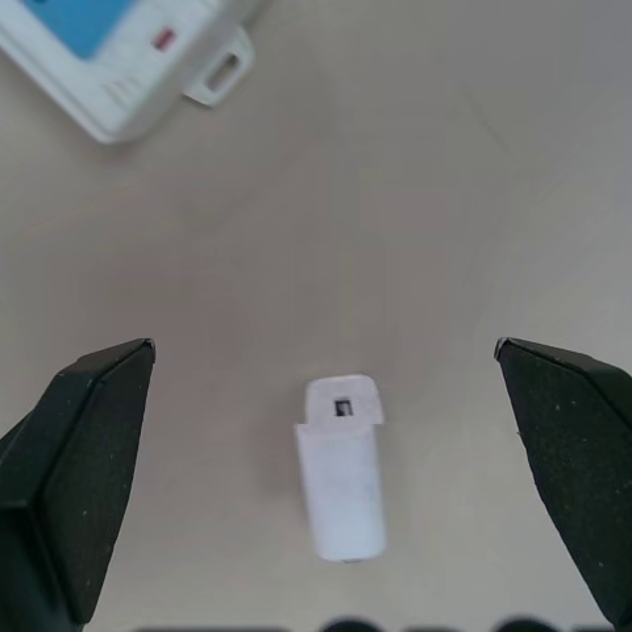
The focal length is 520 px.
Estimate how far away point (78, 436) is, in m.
0.07
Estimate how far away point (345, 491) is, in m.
0.15
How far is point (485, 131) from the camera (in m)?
0.14
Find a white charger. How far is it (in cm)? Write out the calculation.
Location: (342, 468)
Edges: (334, 376), (353, 560)
Apparent size = √((353 − 334)² + (560 − 376)²) = 185 px
Actual size ≈ 5.5 cm
Depth = focal length × actual size ÷ apparent size = 520 × 5.5 ÷ 185 = 15.5 cm
